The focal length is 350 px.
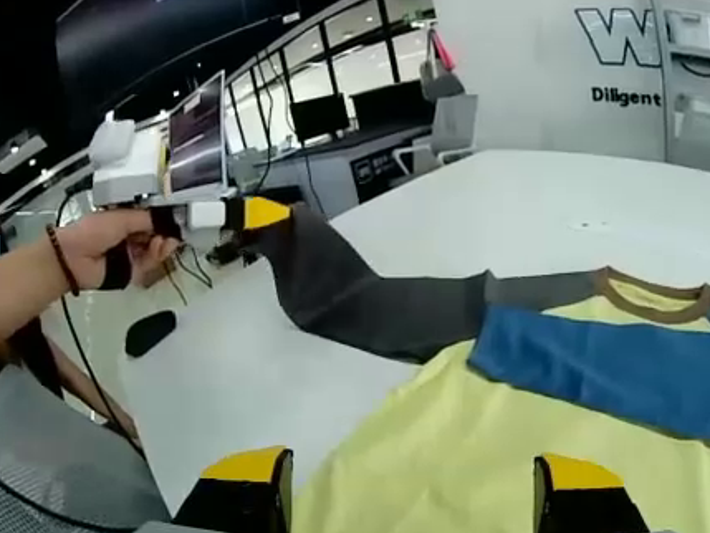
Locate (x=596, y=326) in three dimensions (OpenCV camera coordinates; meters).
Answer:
(0.209, 0.050, 0.250)

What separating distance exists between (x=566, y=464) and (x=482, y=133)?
9.623 feet

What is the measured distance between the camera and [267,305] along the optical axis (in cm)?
46.5

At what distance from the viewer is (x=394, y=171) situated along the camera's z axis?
242.1cm

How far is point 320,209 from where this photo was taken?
8.482ft

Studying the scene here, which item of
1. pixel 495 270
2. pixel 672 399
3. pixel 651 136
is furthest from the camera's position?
pixel 651 136

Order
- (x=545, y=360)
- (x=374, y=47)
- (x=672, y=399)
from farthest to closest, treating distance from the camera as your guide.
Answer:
(x=374, y=47) → (x=545, y=360) → (x=672, y=399)

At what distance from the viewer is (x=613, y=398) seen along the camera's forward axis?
0.18 meters

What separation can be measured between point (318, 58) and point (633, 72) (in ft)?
12.59

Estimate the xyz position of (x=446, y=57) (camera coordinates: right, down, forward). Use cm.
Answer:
(62.7, -162.0, 226.8)

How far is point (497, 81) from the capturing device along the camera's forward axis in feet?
7.53

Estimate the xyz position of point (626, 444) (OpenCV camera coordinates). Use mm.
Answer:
(169, 111, 150)

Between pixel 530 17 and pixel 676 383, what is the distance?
2795 millimetres

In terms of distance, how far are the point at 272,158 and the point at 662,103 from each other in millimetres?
3151

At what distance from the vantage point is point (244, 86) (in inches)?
216.09

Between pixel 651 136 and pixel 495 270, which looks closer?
pixel 495 270

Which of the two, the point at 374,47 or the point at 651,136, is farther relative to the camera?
the point at 374,47

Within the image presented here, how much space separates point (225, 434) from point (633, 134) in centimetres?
279.0

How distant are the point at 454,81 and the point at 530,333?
2.58 metres

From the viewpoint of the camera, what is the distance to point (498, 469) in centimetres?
17.4

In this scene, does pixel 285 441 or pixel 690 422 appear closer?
pixel 690 422

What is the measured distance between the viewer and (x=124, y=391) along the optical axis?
371 millimetres

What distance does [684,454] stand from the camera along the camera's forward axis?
0.12 meters
